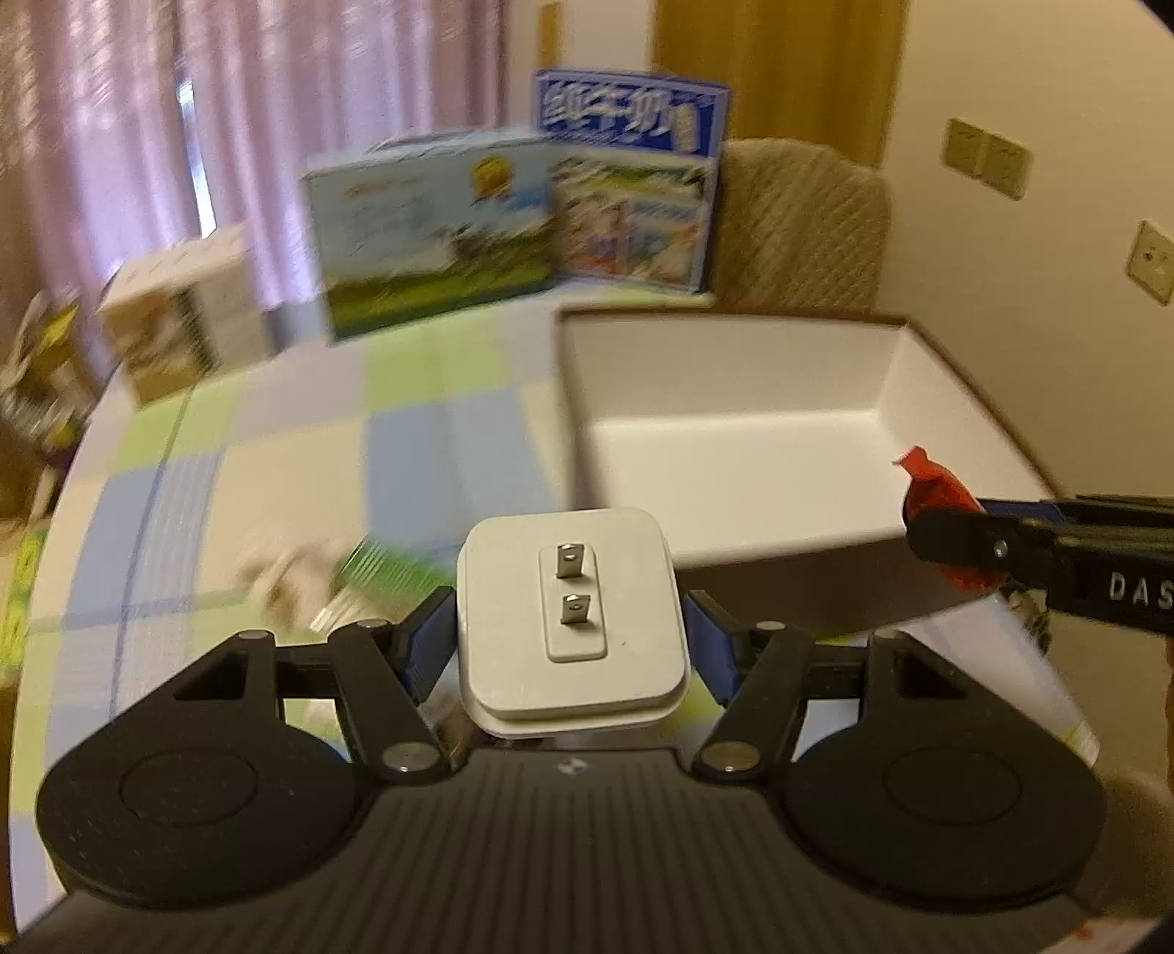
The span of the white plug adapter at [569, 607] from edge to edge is 0.055 m.
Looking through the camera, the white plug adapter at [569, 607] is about 0.130 m away.
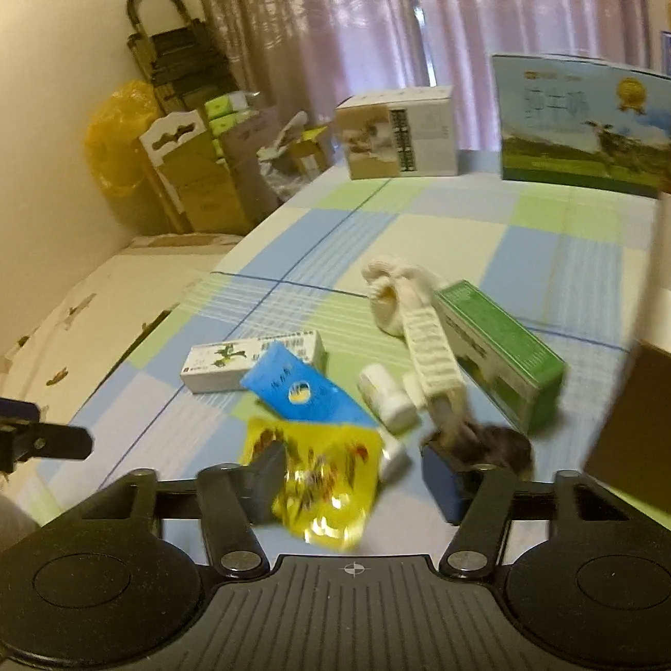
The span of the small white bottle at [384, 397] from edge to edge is 0.025 m.
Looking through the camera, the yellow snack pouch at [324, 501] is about 0.233 m away.
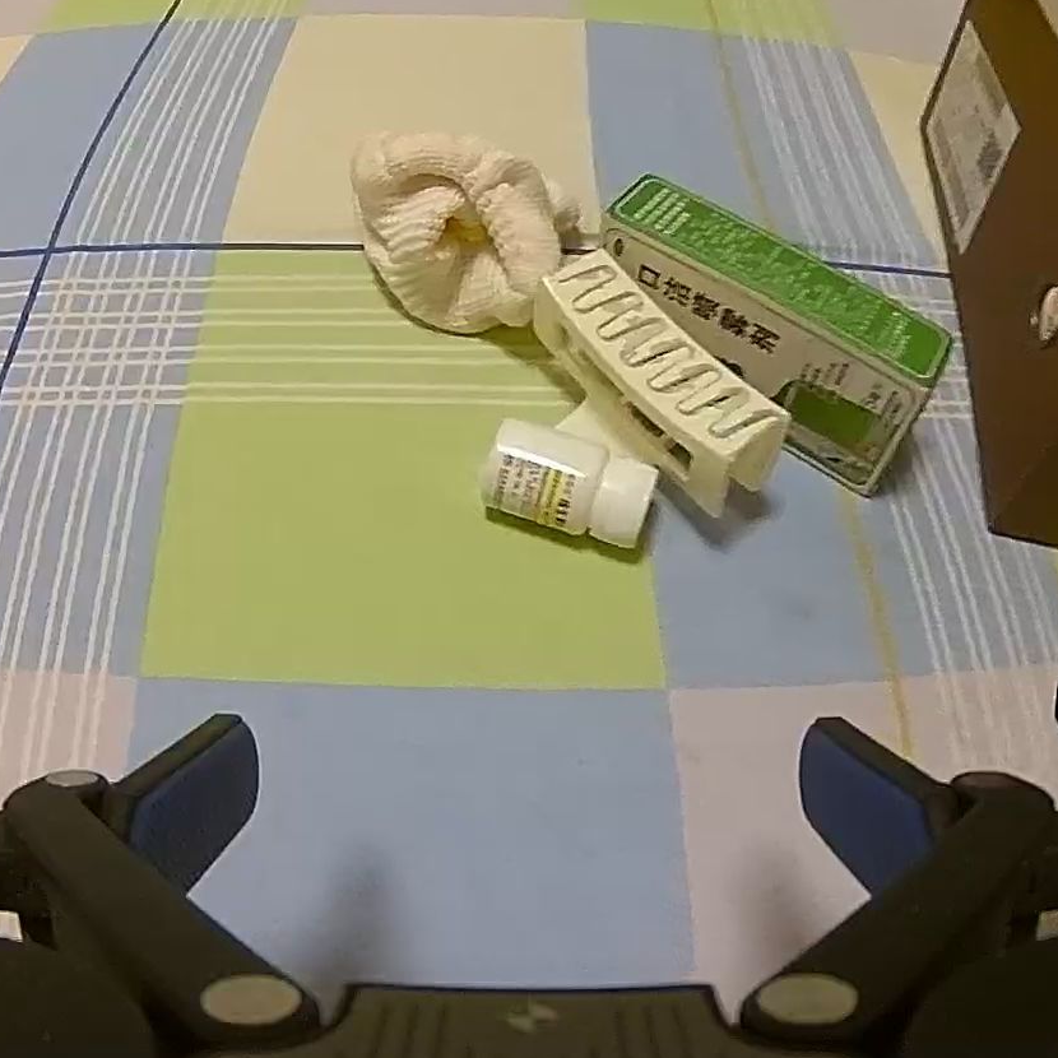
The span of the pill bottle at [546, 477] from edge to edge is 0.027 m.
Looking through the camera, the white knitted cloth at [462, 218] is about 0.297 m away.
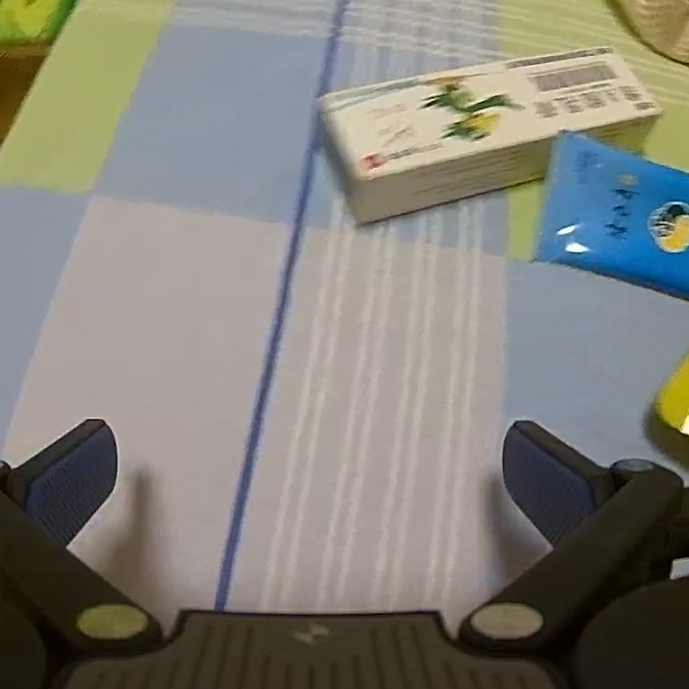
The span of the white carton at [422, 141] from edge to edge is 0.044 m.
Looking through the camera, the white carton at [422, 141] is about 0.214 m away.
